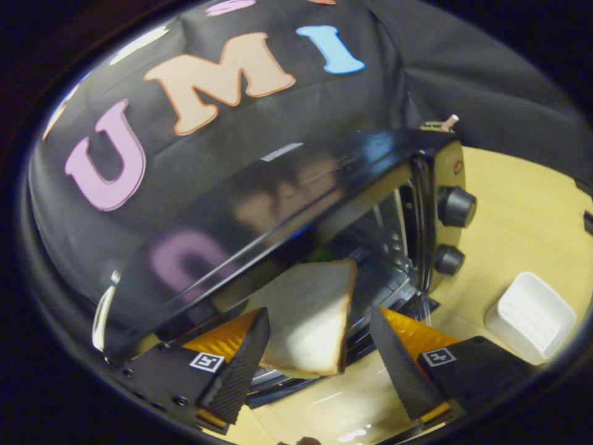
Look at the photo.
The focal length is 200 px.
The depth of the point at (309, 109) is 49.4 cm.
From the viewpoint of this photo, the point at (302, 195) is 9.6 cm away.
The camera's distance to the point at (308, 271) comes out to 17.1 cm.
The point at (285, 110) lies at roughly 47.6 cm from the camera.
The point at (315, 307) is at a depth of 13.7 cm.
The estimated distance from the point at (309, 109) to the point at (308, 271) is 52.9 cm.
